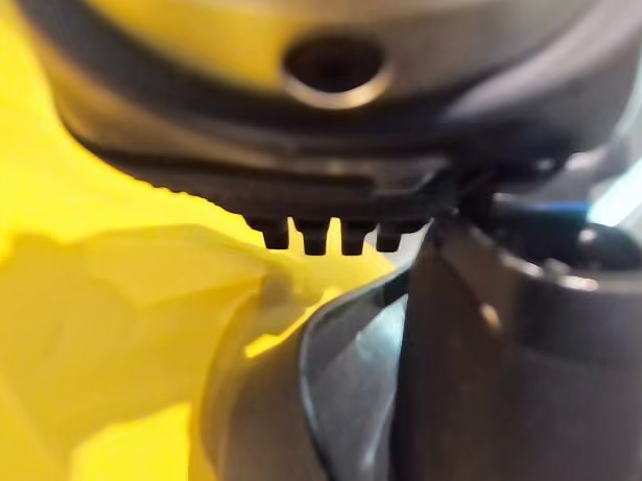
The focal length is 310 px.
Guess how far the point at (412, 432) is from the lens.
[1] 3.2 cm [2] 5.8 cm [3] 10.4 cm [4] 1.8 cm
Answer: 2
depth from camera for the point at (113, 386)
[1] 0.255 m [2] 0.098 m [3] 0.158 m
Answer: 2
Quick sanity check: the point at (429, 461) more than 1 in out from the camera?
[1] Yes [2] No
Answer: 1
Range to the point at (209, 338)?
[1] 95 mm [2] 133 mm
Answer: 2
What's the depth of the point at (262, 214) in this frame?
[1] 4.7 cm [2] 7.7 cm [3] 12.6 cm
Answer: 2
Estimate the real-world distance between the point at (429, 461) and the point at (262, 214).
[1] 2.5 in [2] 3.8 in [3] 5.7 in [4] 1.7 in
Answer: 1
